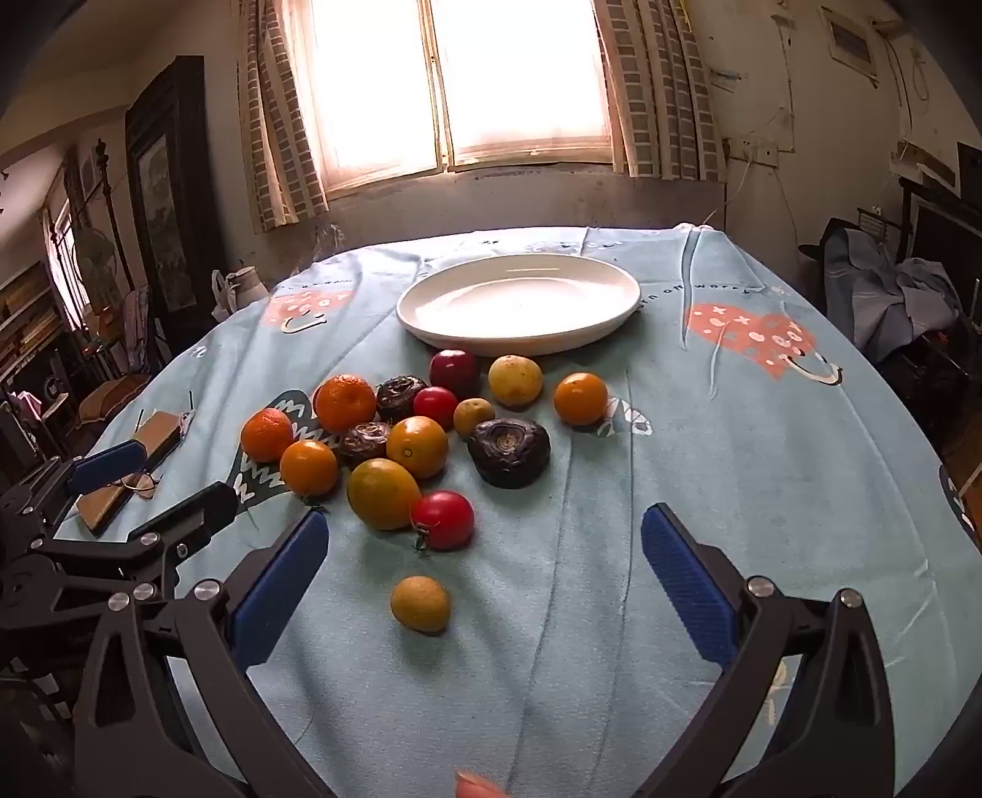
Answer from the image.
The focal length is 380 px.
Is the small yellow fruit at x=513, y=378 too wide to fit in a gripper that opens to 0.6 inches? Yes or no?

yes

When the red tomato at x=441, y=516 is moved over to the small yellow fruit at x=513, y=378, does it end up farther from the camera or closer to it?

farther

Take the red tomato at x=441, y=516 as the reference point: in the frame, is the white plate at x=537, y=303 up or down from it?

up

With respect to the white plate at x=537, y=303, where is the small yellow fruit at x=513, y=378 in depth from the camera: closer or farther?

closer

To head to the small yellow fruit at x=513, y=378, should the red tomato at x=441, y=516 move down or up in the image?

up

